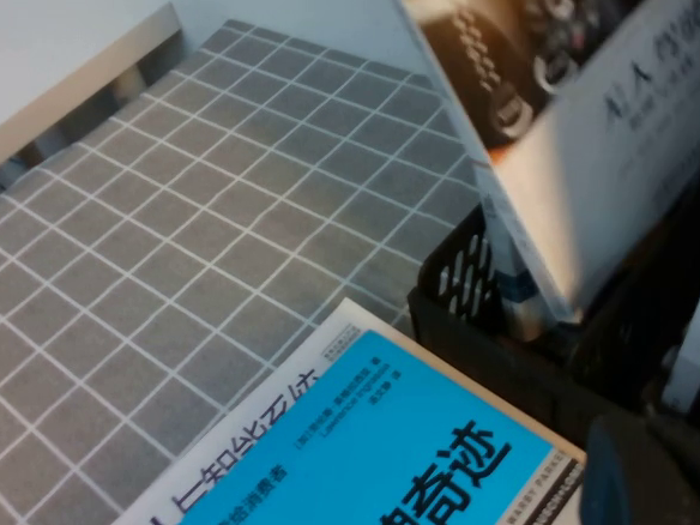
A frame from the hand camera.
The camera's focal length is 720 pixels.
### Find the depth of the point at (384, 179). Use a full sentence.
The distance between the lens and the point at (384, 179) is 56.5 cm.

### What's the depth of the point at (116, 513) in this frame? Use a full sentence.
From the lens, the point at (116, 513) is about 41.1 cm away.

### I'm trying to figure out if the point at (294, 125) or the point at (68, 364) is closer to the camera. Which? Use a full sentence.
Comparing how far the point at (294, 125) and the point at (68, 364) are from the camera, the nearer is the point at (68, 364).

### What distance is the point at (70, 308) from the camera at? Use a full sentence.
The depth of the point at (70, 308) is 52.8 cm.

